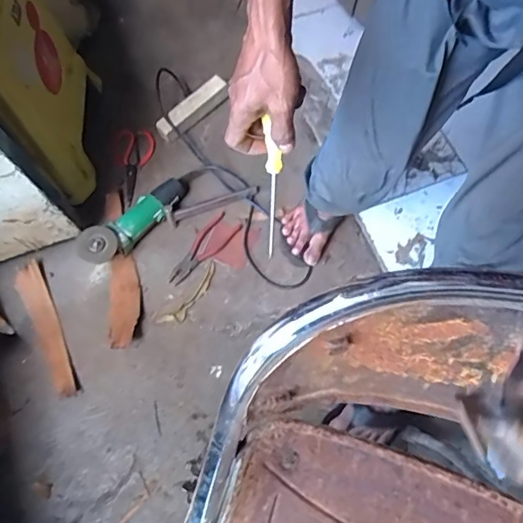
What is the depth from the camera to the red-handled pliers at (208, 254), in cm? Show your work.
Edges: (177, 284), (239, 222)
Real span across the line of sight ≈ 19.0 cm
Span in pixels = √((239 - 177)² + (284 - 222)²) = 88 px
Focal length ≈ 490 px
Depth = focal length · real span / span in pixels = 490 · 19.0 / 88 = 105.8 cm
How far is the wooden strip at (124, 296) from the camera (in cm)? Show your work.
Edges: (124, 255), (124, 347)
Real span across the line of sight ≈ 19.0 cm
Span in pixels = 347 - 255 = 92 px
Depth = focal length · real span / span in pixels = 490 · 19.0 / 92 = 101.2 cm
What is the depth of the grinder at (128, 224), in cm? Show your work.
Edges: (77, 254), (188, 187)
Real span across the line of sight ≈ 27.4 cm
Span in pixels = √((188 - 77)² + (254 - 187)²) = 130 px
Depth = focal length · real span / span in pixels = 490 · 27.4 / 130 = 103.3 cm
